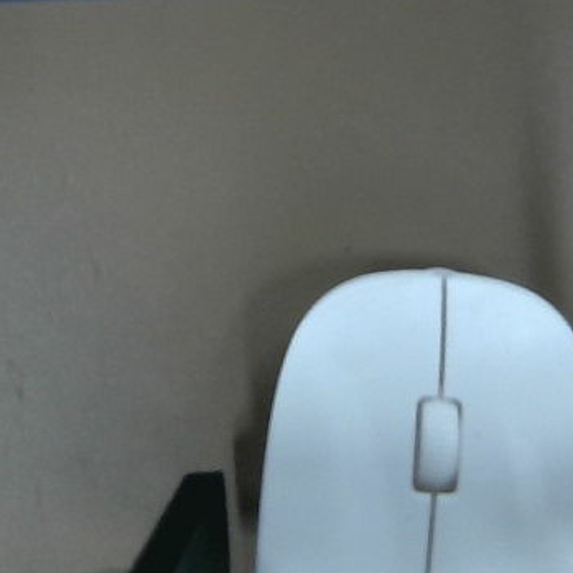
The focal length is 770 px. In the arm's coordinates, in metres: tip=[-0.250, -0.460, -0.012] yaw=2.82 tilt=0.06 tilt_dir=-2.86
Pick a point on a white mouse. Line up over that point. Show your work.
White mouse: at (427, 458)
Going straight down, the gripper lands at: (453, 484)
Offset right in the image ≈ -0.008 m
Offset up in the image ≈ 0.017 m
Image right, in the arm's axes = (cos(yaw), sin(yaw)) = (cos(2.82), sin(2.82)) = (-0.949, 0.316)
Image up, in the arm's axes = (-sin(yaw), cos(yaw)) = (-0.316, -0.949)
Move = offset right × image right + offset up × image up = -0.008 × (-0.949, 0.316) + 0.017 × (-0.316, -0.949) = (0.002, -0.019) m
New position = tip + move = (-0.250, -0.460) + (0.002, -0.019) = (-0.248, -0.479) m
Distance to move = √(0.002² + (-0.019)²) = 0.019 m
Already lined up (within 0.02 m)? 0.019 < 0.02, so yes
